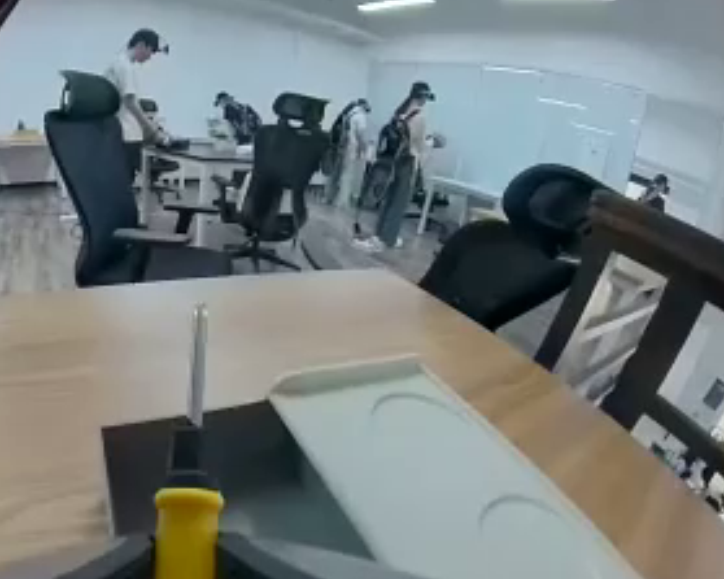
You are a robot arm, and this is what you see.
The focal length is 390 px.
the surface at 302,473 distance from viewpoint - 0.9 feet.
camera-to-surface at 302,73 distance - 18.3 feet.
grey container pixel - 216,447
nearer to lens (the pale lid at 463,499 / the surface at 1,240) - The pale lid at 463,499.
